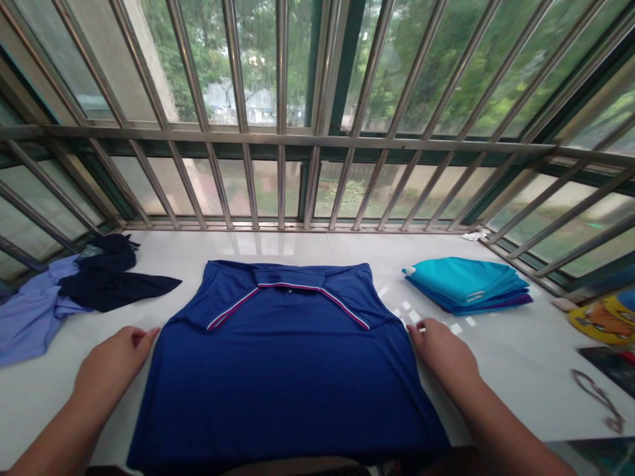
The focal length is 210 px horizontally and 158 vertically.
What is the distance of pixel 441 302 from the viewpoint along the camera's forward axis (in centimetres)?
55.5

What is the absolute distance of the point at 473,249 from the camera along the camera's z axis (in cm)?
84.4

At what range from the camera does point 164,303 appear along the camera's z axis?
0.494 m

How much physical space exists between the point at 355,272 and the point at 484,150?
606 mm

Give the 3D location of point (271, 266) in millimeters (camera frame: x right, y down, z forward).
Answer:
(-137, 111, 600)

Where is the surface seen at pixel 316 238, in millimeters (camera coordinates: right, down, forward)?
(-8, 2, 821)

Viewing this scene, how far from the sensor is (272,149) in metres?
0.586

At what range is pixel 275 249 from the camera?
861 millimetres

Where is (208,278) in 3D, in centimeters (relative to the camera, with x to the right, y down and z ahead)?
(-31.6, 15.5, 57.2)

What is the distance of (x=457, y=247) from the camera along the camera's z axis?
2.765 ft

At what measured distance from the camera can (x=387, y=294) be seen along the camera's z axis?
62.8cm

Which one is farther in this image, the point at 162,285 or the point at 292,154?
the point at 292,154

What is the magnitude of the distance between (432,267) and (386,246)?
0.209 metres

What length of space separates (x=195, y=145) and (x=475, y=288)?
920mm

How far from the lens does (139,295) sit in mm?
507

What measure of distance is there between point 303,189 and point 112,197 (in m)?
0.697

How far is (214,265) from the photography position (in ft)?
2.015

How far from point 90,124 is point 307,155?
0.579 metres

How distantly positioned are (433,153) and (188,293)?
0.892 meters
